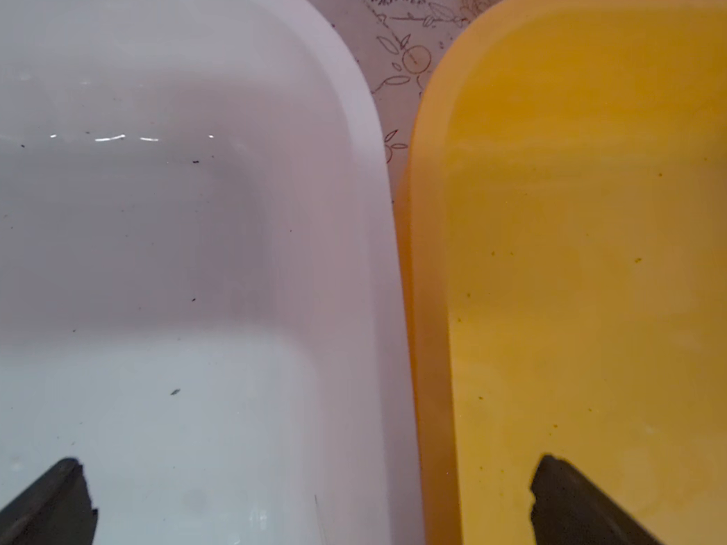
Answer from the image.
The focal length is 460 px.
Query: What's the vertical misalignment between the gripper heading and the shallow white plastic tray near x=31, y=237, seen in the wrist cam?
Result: 0.3 inches up
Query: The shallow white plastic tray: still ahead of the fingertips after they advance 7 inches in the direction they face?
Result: no
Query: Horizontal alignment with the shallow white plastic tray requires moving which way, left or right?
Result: left
